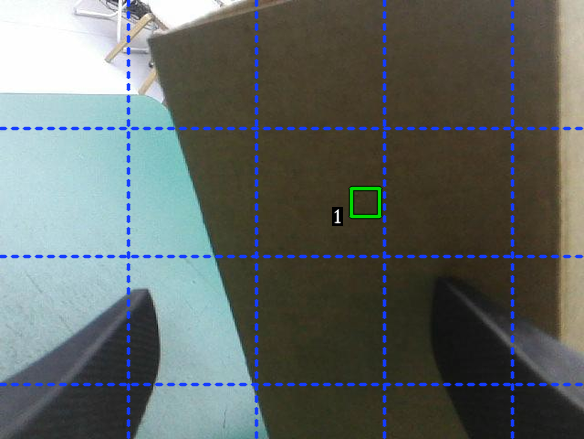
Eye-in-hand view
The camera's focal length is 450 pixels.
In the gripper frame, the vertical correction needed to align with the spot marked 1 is 29 millimeters up.
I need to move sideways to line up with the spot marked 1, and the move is 19 millimeters right.
